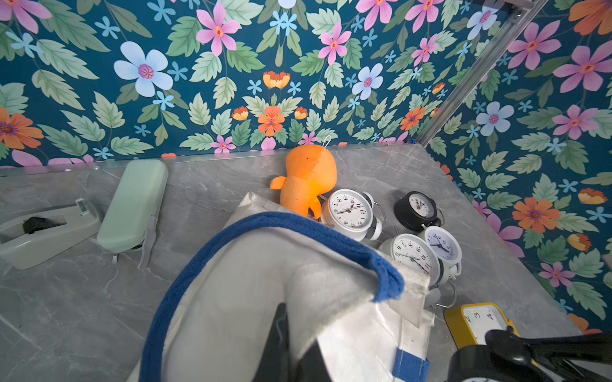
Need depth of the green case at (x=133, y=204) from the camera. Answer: ~377 mm.
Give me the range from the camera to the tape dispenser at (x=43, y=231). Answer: ~326 mm.
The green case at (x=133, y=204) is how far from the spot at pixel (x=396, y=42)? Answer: ~632 mm.
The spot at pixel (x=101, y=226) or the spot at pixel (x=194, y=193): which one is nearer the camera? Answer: The spot at pixel (x=101, y=226).
